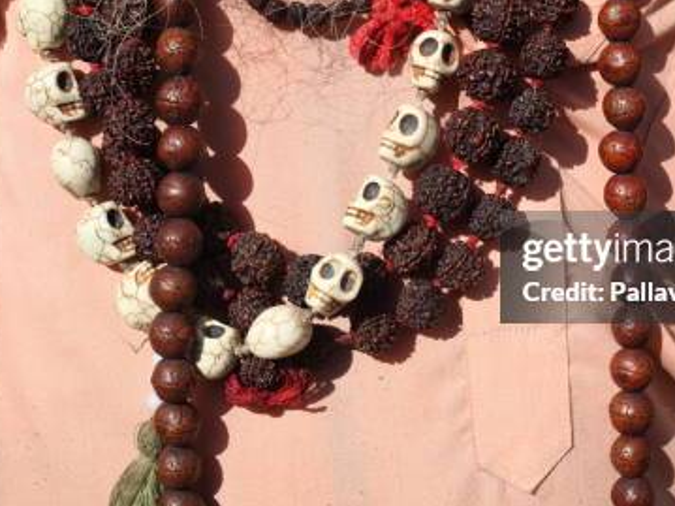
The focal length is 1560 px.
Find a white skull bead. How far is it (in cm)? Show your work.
Position in the image: (136, 296)
Edges: (136, 330), (138, 262)
Size in the image = sqrt((138 - 136)**2 + (330 - 262)**2) = 68 px
Real size ~ 2.5 cm
Depth = focal length * real size / size in the image = 1560 * 2.5 / 68 = 57.4 cm
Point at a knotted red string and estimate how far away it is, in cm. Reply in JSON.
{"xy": [392, 25], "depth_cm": 57.8}
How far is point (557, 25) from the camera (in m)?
0.58
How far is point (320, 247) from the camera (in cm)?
58.0
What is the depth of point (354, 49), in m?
0.58
